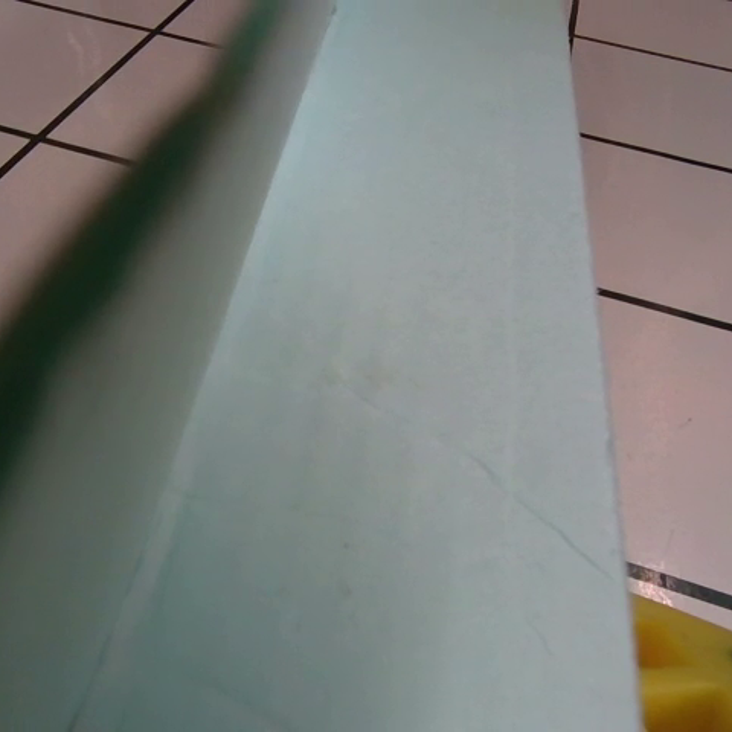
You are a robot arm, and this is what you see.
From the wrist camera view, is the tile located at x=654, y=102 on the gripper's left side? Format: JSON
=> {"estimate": false}
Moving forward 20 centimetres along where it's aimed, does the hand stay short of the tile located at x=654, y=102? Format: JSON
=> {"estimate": true}
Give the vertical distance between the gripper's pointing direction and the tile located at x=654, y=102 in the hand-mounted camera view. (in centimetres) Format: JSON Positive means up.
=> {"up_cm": 6}
